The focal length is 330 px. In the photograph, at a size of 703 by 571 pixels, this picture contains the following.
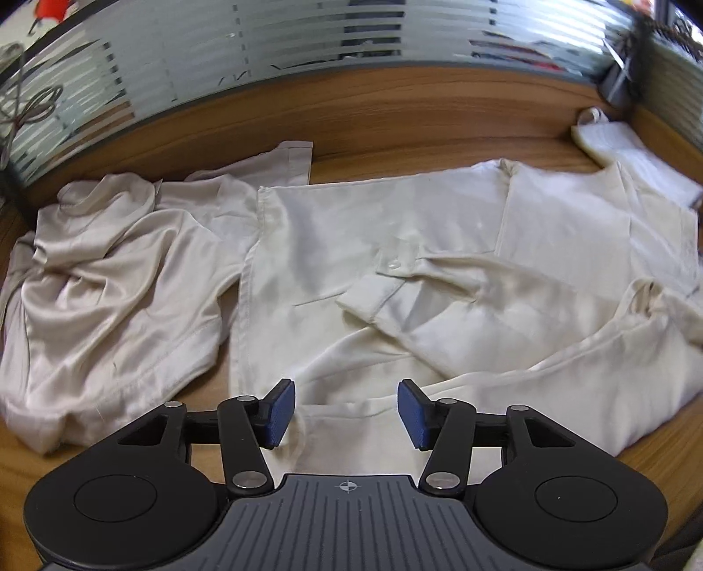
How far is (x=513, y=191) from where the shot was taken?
0.35m

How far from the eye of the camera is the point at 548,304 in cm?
25.9

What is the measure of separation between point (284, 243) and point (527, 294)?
0.775ft

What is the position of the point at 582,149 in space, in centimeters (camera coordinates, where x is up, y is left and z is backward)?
(28.7, -42.1, -43.1)

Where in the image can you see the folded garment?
[615, 139]

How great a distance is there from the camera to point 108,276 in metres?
0.29

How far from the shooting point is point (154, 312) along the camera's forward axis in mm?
277

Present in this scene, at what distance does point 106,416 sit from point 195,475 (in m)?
0.24

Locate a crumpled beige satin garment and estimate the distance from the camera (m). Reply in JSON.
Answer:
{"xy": [114, 280], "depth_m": 0.289}

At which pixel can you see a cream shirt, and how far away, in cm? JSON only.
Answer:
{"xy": [377, 245], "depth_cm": 31.7}

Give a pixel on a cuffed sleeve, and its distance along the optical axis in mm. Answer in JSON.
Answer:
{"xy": [394, 290], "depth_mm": 274}

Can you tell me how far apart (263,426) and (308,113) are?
410 mm

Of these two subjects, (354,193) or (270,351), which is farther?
(354,193)

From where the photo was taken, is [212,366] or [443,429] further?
[212,366]

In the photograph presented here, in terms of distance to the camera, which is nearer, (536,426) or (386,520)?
(386,520)

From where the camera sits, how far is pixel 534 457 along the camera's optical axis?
6.3 cm

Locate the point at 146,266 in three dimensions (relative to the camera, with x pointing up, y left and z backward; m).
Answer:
(0.043, 0.213, -0.296)

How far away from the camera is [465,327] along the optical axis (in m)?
0.25

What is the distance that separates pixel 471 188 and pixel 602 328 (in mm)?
226

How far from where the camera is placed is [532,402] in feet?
0.68

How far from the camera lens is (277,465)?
0.21 m
